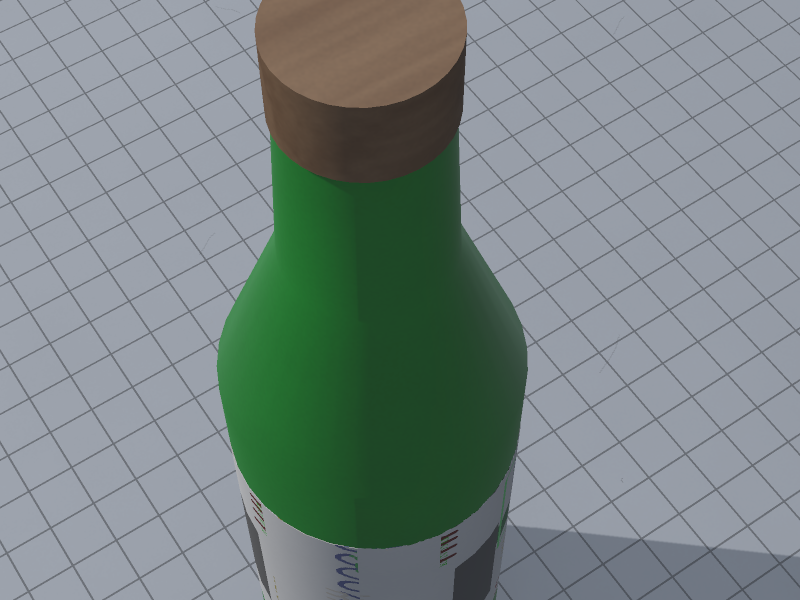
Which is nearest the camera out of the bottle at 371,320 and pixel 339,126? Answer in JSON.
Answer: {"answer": "pixel 339,126"}
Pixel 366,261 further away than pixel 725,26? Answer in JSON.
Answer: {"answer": false}
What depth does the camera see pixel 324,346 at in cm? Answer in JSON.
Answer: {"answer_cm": 25.6}
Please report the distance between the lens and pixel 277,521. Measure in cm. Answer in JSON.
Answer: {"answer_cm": 30.2}
